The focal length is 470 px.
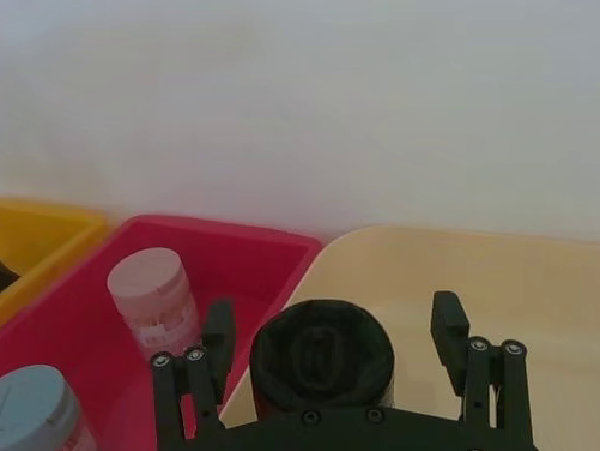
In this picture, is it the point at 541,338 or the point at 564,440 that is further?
the point at 541,338

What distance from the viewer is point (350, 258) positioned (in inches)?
13.23

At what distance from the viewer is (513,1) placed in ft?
0.77

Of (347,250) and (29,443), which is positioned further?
(347,250)

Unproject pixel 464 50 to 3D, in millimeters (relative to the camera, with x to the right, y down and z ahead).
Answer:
(91, -97, 256)

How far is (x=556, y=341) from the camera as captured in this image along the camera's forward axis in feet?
1.05

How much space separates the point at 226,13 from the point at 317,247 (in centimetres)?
16.7

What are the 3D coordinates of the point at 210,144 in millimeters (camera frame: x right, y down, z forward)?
(-68, -61, 355)

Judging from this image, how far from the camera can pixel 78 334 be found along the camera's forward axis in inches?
14.21

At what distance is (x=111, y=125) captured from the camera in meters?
0.38

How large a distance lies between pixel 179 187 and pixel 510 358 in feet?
1.01

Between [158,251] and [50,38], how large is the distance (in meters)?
0.18

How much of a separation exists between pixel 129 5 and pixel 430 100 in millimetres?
208

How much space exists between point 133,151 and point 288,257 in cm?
15.6

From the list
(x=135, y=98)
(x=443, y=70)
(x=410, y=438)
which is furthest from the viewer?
(x=135, y=98)

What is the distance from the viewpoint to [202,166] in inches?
14.57

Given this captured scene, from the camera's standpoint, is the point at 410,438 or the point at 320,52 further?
the point at 320,52

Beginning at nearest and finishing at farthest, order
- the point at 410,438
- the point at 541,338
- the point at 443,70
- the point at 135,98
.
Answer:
the point at 410,438 < the point at 443,70 < the point at 541,338 < the point at 135,98

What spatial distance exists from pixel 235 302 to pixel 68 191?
0.19 metres

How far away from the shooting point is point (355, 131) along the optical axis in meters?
0.31

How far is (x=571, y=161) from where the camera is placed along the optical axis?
269mm

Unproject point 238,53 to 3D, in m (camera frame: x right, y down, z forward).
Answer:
(-0.040, -0.112, 0.304)

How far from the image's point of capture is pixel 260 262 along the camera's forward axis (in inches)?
14.57
